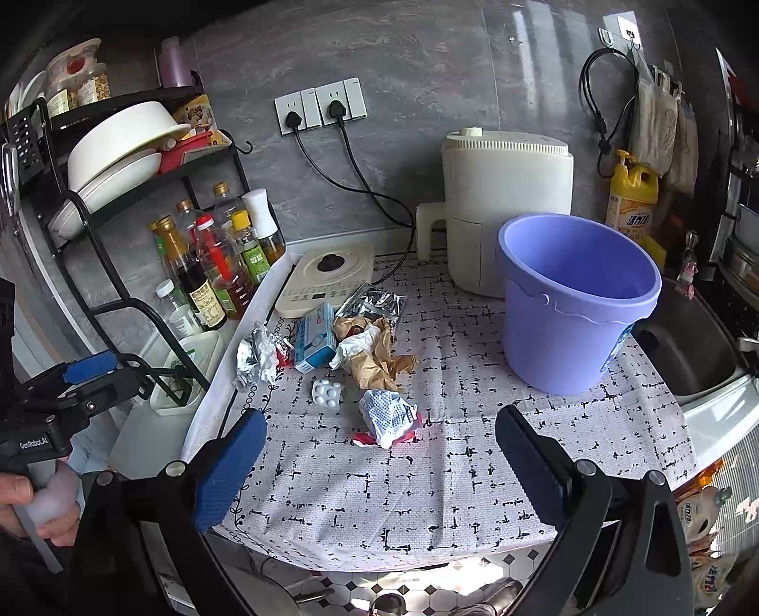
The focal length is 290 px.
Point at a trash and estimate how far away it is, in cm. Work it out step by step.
Pixel: (391, 418)
Opposite edges: (383, 448), (393, 391)
Apparent size = √((393 − 383)² + (448 − 391)²) = 58 px
Real size ≈ 6.0 cm
Distance = focal length × real size / apparent size = 290 × 6.0 / 58 = 30.0 cm
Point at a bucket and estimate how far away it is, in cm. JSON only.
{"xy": [581, 283], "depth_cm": 33.6}
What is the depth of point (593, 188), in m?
0.485
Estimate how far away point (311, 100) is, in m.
0.428
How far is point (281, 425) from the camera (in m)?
0.345
